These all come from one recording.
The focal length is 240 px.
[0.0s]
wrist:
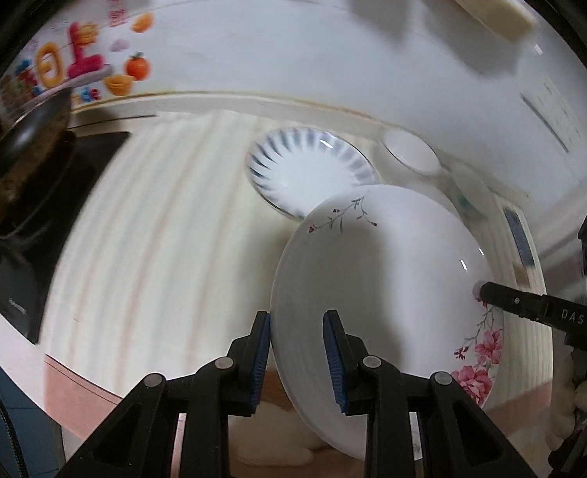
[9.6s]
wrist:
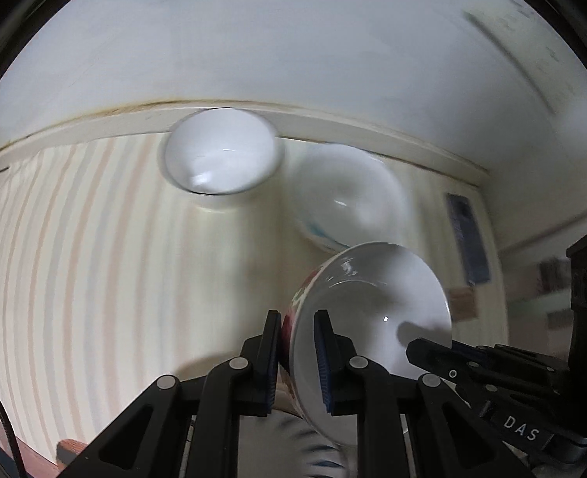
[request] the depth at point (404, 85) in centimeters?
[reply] It's about 22.0 centimeters away.
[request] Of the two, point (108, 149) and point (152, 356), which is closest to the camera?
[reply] Point (152, 356) is closer to the camera.
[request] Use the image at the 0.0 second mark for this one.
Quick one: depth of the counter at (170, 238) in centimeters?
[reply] Estimated at 24.6 centimeters.
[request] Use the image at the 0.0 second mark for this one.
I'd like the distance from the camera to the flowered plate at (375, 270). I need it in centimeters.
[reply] Close to 15.8 centimeters.
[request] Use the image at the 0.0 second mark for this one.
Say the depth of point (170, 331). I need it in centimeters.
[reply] I'd say 19.9 centimeters.
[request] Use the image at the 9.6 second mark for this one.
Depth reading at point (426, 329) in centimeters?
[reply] Maybe 12.8 centimeters.
